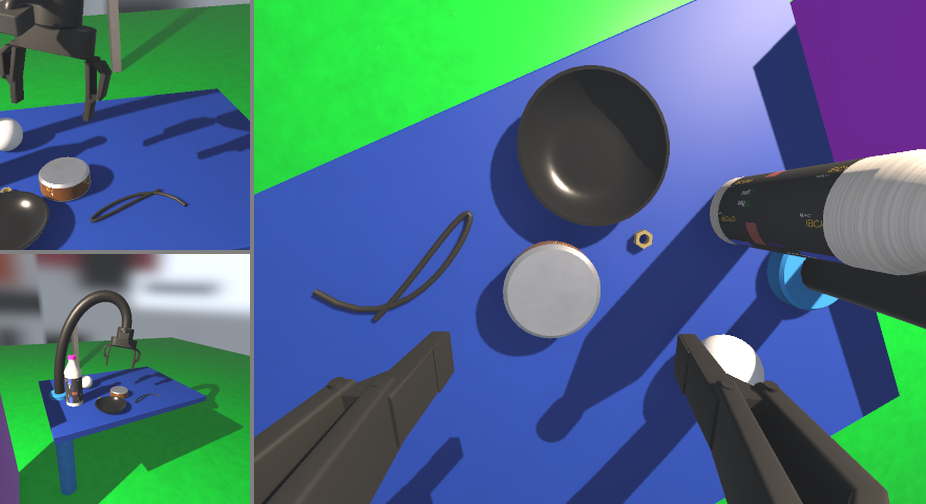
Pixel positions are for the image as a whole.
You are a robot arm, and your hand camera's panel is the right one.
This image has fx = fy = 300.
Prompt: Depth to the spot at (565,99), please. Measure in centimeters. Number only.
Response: 25.7

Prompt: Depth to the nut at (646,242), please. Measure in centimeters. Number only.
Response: 29.3

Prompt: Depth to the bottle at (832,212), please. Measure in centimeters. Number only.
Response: 17.4

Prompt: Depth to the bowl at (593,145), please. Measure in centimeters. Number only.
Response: 27.3

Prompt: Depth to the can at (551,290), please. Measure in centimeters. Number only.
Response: 25.6

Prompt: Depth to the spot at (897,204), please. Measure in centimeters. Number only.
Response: 14.8

